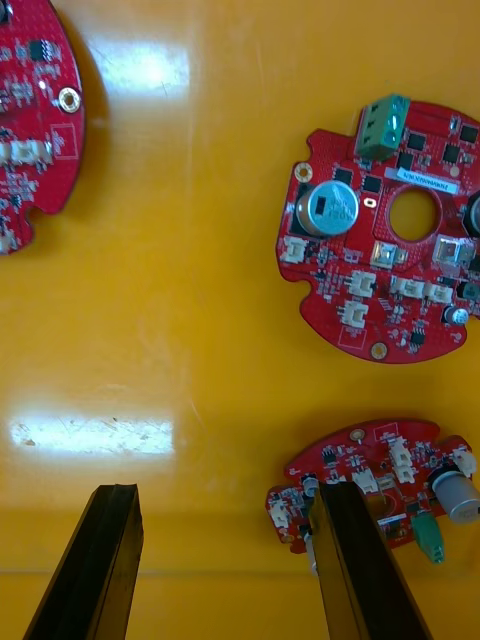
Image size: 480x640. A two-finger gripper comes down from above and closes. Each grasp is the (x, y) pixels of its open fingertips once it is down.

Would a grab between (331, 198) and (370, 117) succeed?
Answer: No

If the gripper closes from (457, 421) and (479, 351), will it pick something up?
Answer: No

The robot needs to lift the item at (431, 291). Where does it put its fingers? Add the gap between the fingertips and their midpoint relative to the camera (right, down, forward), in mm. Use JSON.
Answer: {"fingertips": [[405, 327], [426, 249]], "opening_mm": 29, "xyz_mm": [66, -8, 140]}

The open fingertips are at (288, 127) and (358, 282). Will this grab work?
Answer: Yes

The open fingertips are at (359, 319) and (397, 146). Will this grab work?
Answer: No

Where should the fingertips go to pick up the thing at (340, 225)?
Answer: [[243, 200], [384, 232]]

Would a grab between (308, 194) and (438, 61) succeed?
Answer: No

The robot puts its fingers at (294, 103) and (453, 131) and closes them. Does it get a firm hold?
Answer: Yes

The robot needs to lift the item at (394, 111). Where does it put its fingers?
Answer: [[329, 125], [417, 137]]

